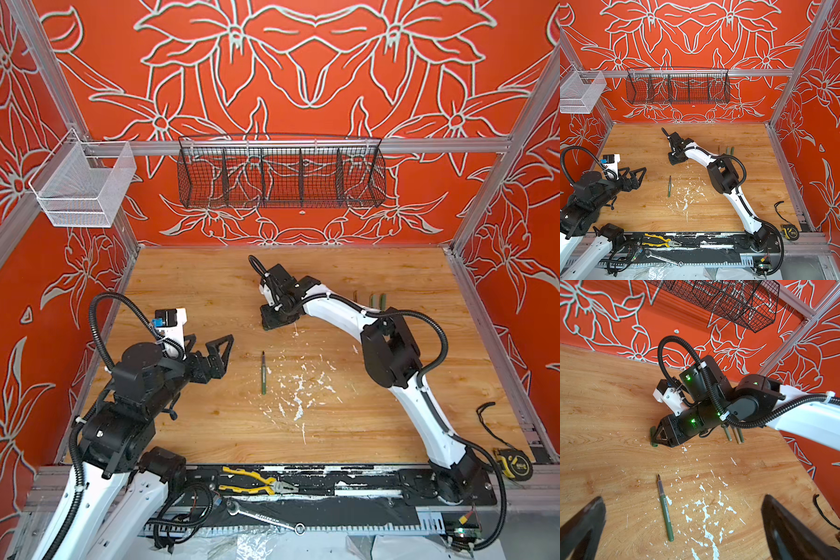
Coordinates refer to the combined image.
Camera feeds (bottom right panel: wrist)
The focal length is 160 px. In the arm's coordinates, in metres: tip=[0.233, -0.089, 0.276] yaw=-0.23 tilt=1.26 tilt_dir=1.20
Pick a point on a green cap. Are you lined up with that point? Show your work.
Green cap: at (654, 444)
Where the gripper would land if lowered straight down: (617, 550)
Offset right in the image ≈ 0.039 m
Offset up in the image ≈ 0.204 m
Image right, in the arm's axes = (cos(yaw), sin(yaw)) = (cos(-0.23), sin(-0.23)) = (0.974, -0.228)
Image up, in the arm's axes = (-sin(yaw), cos(yaw)) = (0.228, 0.974)
Move = offset right × image right + offset up × image up = 0.039 × (0.974, -0.228) + 0.204 × (0.228, 0.974) = (0.084, 0.190) m
New position = tip + move = (0.233, -0.089) + (0.084, 0.190) = (0.317, 0.101) m
Distance to move = √(0.084² + 0.190²) = 0.208 m
Lined up (within 0.02 m)? 0.208 ≥ 0.02, so no
